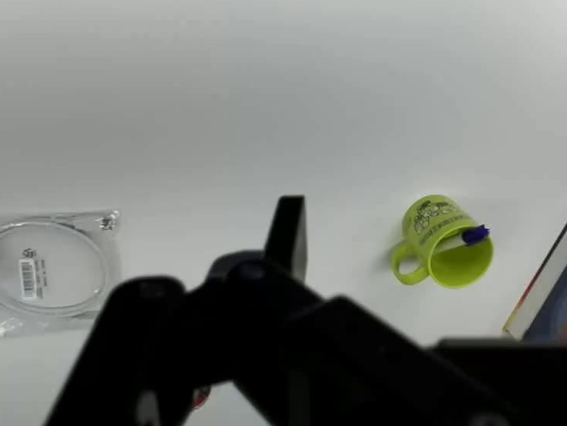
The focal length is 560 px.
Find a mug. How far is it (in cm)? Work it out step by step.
Position in the image: (435, 221)
Opposite edges: (401, 232), (490, 261)
Apparent size = sqrt((490 - 401)^2 + (261 - 232)^2) = 94 px
Actual size: about 11.8 cm
Depth = focal length * actual size / apparent size = 560 * 11.8 / 94 = 70.3 cm
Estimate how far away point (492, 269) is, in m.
0.824
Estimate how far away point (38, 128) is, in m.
0.592
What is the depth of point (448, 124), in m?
0.721
